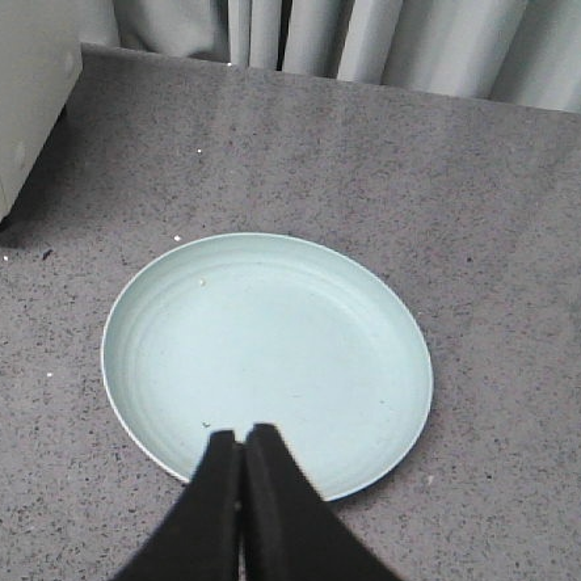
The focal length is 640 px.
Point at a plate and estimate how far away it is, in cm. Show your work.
Pixel: (240, 331)
Edges: (103, 341), (432, 384)
Span in pixels = √((432 − 103)² + (384 − 341)²) = 332 px
Actual span ≈ 20.0 cm
Depth = focal length × actual span ÷ span in pixels = 640 × 20.0 ÷ 332 = 38.6 cm
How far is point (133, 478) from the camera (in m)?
0.356
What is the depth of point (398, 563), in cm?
34.2
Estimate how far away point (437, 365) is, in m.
0.432
